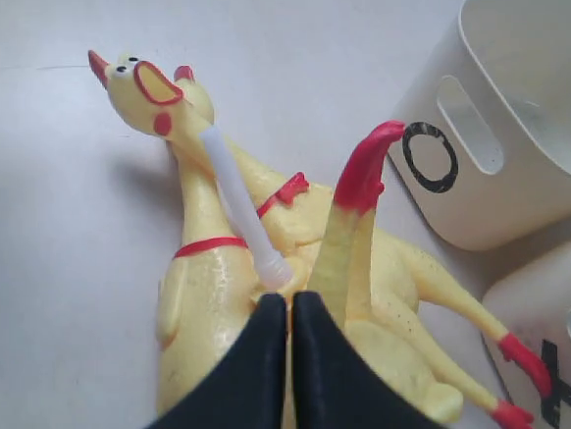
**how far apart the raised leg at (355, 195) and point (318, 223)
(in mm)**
128 millimeters.

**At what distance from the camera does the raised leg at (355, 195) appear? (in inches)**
7.5 inches.

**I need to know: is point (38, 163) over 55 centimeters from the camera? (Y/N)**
N.

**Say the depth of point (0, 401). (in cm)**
28.8 centimeters.

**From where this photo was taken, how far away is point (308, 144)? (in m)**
0.430 meters.

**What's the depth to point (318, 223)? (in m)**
0.318 meters.

